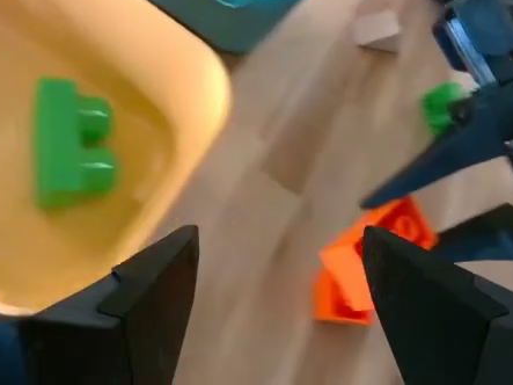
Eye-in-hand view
Q: How much does the wrist need to advance for the fingertips to be even with the green block at (71,142)?
A) 91 millimetres
B) 61 millimetres
C) 41 millimetres
A: A
Q: Estimate how much forward motion is left before the fingertips draw even with the orange-yellow bin at (183,107).
A) 220 millimetres
B) 124 millimetres
A: B
Q: For a straight-on approach to the orange-yellow bin at (183,107), what lateral and vertical repositioning does the gripper need first?
A) 51 millimetres right, 20 millimetres up
B) 51 millimetres left, 20 millimetres up
C) 51 millimetres left, 20 millimetres down
D) 51 millimetres right, 20 millimetres down
A: B
Q: Which way, and how far, should the hand shift sideways to be centered on the green block at (71,142)?
A) 104 millimetres right
B) 104 millimetres left
A: B
